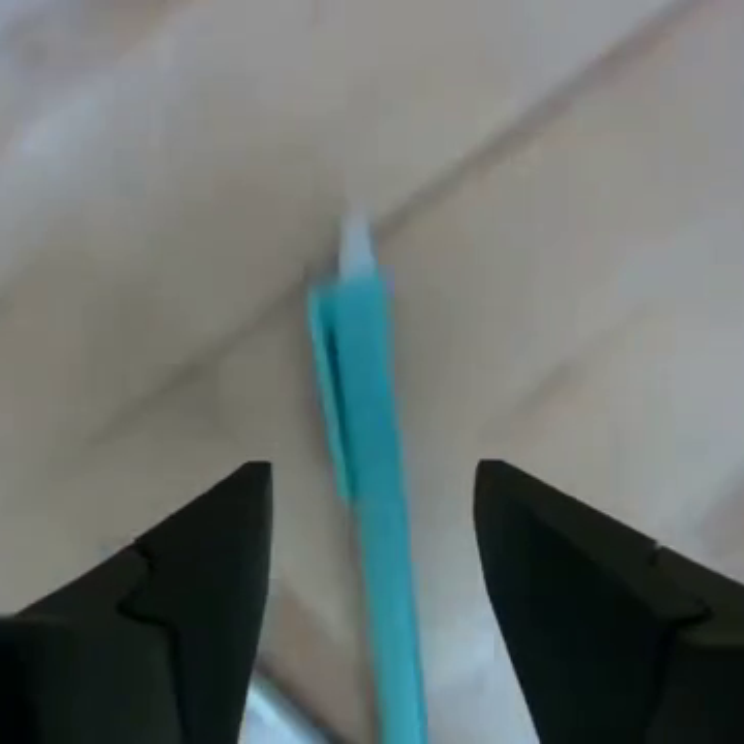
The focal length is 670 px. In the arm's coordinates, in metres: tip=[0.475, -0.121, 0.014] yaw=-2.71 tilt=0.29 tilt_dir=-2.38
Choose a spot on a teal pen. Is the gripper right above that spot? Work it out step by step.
Teal pen: at (366, 466)
Spot straight below the gripper: (361, 476)
Offset right in the image ≈ 0.001 m
Offset up in the image ≈ 0.002 m
Image right, in the arm's axes = (cos(yaw), sin(yaw)) = (cos(-2.71), sin(-2.71)) = (-0.908, -0.418)
Image up, in the arm's axes = (-sin(yaw), cos(yaw)) = (0.418, -0.908)
Move = offset right · image right + offset up · image up = 0.001 · (-0.908, -0.418) + 0.002 · (0.418, -0.908) = (0.000, -0.002) m
Target = tip + move = (0.475, -0.121) + (0.000, -0.002) = (0.475, -0.123) m
Distance to move = √(0.000² + (-0.002)²) = 0.002 m
Lined up (within 0.02 m)? 0.002 < 0.02, so yes
